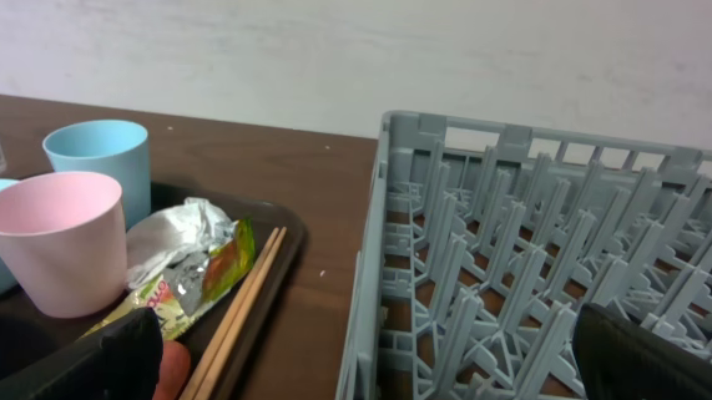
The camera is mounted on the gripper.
(1) Which one's nearer, the point at column 284, row 1 or the point at column 130, row 269?
Solution: In the depth comparison of the point at column 284, row 1 and the point at column 130, row 269, the closer one is the point at column 130, row 269.
(2) Next, the distance between the point at column 415, row 399 and the point at column 254, row 273. Give it in cm.
Solution: The distance of the point at column 415, row 399 from the point at column 254, row 273 is about 16.2 centimetres.
(3) How far is the point at column 55, row 268 located from the point at column 284, row 1? Give it in cm.
Solution: distance from the point at column 55, row 268 to the point at column 284, row 1 is roughly 41.4 centimetres
(4) Please tell me the depth of the point at column 254, row 273 as seen from the camera. Give it in cm.
Solution: The range from the camera to the point at column 254, row 273 is 33.7 centimetres.
